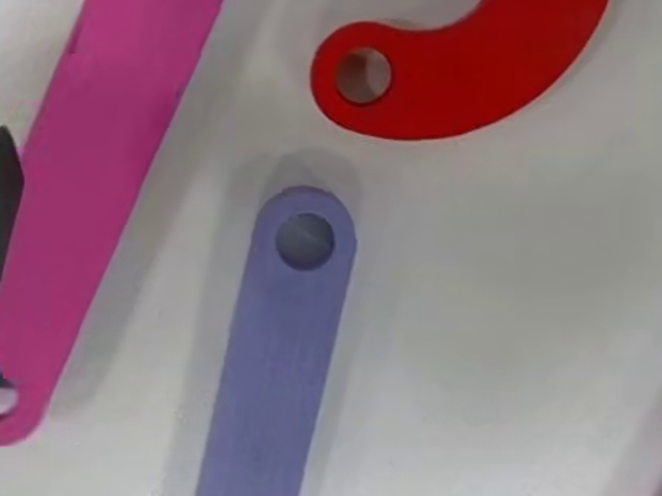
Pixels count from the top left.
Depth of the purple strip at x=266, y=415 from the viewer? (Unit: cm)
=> Approximately 16.6cm.
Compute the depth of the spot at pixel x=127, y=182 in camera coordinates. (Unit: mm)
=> Approximately 150mm.
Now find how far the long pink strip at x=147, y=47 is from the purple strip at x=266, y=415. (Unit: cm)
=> Approximately 6.7cm.
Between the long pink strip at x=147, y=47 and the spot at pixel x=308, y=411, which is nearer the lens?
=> The long pink strip at x=147, y=47.
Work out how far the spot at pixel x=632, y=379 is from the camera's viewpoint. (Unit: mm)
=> Approximately 180mm.
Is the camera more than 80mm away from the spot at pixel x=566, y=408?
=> Yes.
